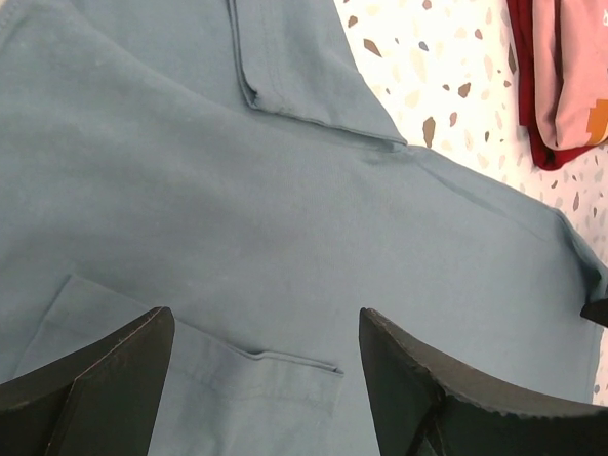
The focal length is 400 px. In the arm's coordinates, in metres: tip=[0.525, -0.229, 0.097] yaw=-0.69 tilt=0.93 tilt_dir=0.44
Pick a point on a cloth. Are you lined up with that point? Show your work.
Cloth: at (171, 154)
Where the gripper would land if lowered straight down: (196, 290)
Gap right in the image ≈ -0.014 m
Gap up in the image ≈ 0.072 m
Image right, in the arm's axes = (cos(yaw), sin(yaw)) = (cos(-0.69), sin(-0.69)) = (0.771, -0.637)
Image up, in the arm's axes = (-sin(yaw), cos(yaw)) = (0.637, 0.771)
Move = gap right × image right + gap up × image up = -0.014 × (0.771, -0.637) + 0.072 × (0.637, 0.771) = (0.035, 0.064) m
Target = tip + move = (0.525, -0.229) + (0.035, 0.064) = (0.560, -0.165) m
Distance to move = √(0.035² + 0.064²) = 0.073 m
Lined up (within 0.02 m)? 0.073 ≥ 0.02, so no
